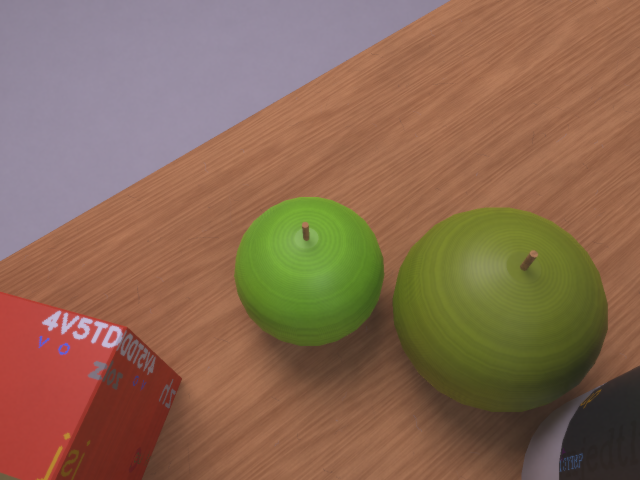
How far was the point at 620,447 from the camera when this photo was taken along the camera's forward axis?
140 millimetres

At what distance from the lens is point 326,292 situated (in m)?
0.20

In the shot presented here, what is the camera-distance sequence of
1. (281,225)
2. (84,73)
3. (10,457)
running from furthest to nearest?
(84,73), (281,225), (10,457)

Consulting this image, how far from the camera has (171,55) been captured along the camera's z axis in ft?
4.00

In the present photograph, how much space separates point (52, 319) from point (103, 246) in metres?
0.10

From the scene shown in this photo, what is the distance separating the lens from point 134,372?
0.603 feet

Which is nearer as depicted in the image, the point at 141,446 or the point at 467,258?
the point at 467,258

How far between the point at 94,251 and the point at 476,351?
0.19m

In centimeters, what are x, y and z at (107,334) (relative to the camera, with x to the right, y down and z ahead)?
(-6.9, 3.1, 16.9)

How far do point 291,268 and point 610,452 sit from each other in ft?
0.38

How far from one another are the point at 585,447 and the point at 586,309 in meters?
0.04

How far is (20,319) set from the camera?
6.77 inches

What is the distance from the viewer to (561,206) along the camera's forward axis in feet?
0.90

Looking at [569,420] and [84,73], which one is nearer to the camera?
[569,420]

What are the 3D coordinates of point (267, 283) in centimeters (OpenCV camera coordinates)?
(-2.0, 1.7, 19.8)

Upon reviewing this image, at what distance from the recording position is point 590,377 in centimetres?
23.0

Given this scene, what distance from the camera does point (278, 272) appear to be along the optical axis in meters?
0.20

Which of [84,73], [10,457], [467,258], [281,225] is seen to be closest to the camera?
[10,457]

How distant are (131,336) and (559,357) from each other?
0.14 m

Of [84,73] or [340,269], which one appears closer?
[340,269]

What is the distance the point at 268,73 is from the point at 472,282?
1098 millimetres

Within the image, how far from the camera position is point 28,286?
0.26 meters

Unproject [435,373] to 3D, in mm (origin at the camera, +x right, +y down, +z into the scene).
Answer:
(42, 49, 189)
